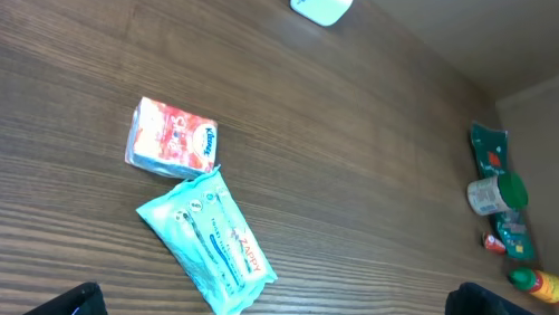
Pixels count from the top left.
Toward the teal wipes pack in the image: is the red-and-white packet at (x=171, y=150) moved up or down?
down
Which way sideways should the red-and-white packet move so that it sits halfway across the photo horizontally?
right
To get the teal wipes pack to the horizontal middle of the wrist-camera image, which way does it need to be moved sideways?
right
